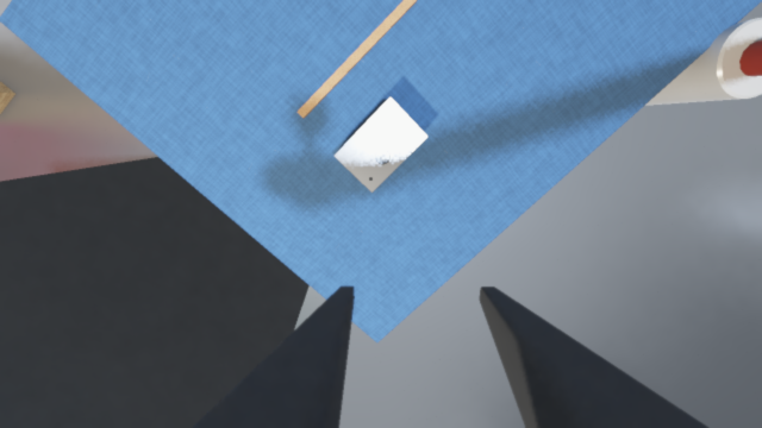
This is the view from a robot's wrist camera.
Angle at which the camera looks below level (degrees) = 75°
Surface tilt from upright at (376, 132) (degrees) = 90°
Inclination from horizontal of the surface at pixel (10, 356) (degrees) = 90°
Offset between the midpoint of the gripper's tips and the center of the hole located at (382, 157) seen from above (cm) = 1.5cm
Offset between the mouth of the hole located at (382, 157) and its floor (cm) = 0.8cm
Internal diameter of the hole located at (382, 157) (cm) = 1.7cm
